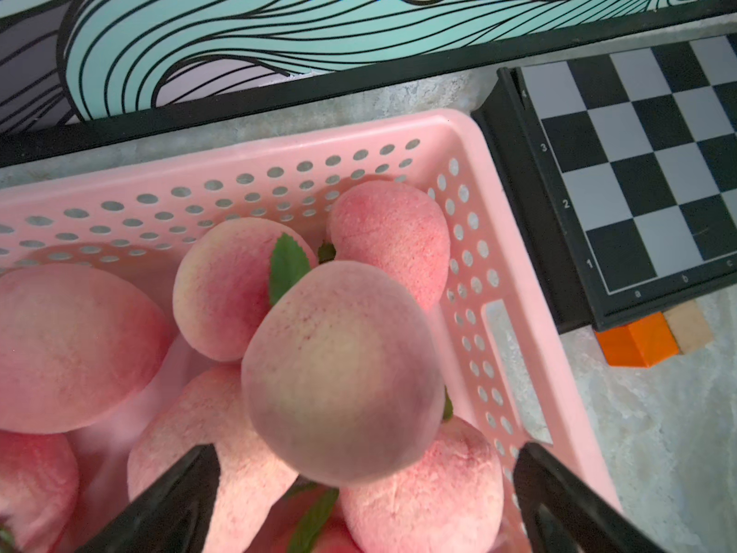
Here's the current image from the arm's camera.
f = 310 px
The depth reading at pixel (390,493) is 13 cm.
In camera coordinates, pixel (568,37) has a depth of 32 cm.
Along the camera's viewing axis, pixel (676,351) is 21 cm out.
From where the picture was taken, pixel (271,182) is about 16 cm away.
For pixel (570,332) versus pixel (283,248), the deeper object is pixel (570,332).
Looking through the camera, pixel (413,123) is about 16 cm away.
